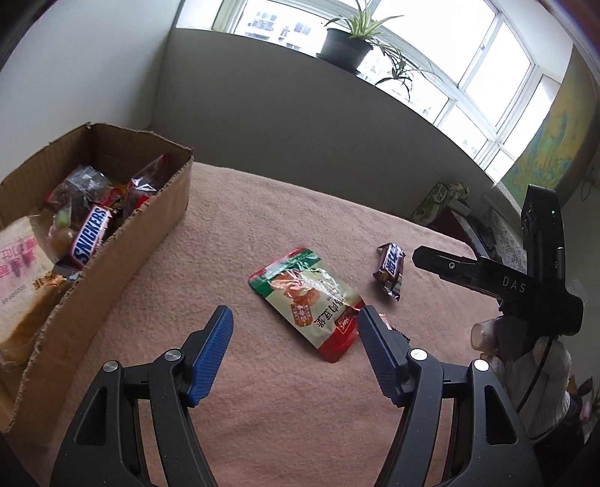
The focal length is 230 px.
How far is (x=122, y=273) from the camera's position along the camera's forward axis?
0.394ft

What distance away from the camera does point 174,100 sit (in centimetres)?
49.9

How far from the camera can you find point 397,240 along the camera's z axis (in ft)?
1.063

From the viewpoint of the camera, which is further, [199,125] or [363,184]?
[363,184]

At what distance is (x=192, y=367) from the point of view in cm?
6.7

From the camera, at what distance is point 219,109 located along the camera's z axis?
0.553 metres

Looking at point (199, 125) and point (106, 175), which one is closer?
point (106, 175)

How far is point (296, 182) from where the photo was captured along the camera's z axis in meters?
0.785

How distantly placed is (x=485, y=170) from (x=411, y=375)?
2.409 meters

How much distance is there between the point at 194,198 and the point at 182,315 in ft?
0.422

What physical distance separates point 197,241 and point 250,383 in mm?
125

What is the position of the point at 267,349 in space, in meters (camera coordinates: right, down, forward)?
(-0.020, 0.072, 0.154)

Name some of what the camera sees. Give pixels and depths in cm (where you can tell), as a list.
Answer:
- pink cloth (300, 412): 12.9 cm
- cardboard box (150, 240): 14.8 cm
- potted plant (349, 45)
- bread pack (23, 270)

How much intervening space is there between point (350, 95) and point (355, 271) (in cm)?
58.8

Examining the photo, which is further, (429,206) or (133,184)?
(429,206)

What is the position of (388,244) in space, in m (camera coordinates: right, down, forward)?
(0.115, -0.006, 0.272)

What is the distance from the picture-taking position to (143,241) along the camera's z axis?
0.135 meters

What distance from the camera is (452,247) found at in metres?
0.406
